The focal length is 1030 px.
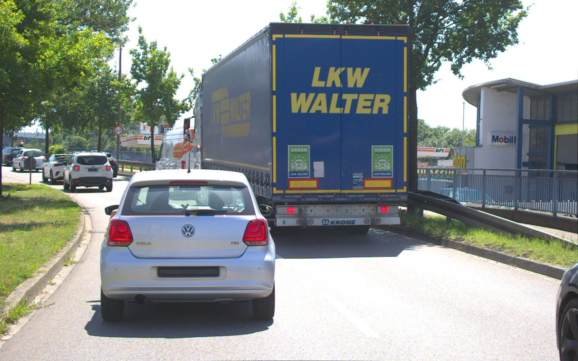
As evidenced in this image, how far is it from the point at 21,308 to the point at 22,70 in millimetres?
12298

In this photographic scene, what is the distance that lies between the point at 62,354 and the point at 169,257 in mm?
1418

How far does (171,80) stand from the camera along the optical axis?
58.5 m

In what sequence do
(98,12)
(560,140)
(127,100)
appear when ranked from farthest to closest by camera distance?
(127,100) → (560,140) → (98,12)

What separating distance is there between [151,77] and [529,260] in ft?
151

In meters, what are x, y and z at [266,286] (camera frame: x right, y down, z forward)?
(-0.19, 0.98, 9.33)

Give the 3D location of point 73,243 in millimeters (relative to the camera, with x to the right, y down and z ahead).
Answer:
(-3545, 1104, 17136)

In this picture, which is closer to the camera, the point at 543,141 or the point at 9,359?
the point at 9,359

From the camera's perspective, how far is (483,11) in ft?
76.8

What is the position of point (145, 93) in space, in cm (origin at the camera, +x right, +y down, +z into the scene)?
(-826, -482, 6009)

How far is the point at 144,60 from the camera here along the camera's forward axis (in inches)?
2299

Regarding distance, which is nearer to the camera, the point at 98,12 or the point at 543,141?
the point at 98,12

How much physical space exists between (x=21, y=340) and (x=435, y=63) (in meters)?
16.4

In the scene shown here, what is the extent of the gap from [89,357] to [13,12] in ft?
45.7

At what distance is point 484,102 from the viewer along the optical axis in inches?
2191

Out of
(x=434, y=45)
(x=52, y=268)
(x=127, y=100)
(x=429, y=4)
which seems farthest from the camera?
(x=127, y=100)

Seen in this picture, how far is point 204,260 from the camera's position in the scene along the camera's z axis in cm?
926

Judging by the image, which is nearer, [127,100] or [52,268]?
[52,268]

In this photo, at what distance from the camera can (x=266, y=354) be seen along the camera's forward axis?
27.5 ft

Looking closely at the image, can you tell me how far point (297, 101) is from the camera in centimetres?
1842

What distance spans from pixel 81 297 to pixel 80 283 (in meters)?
1.33

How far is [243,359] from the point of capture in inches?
317

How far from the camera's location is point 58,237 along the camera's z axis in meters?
17.7
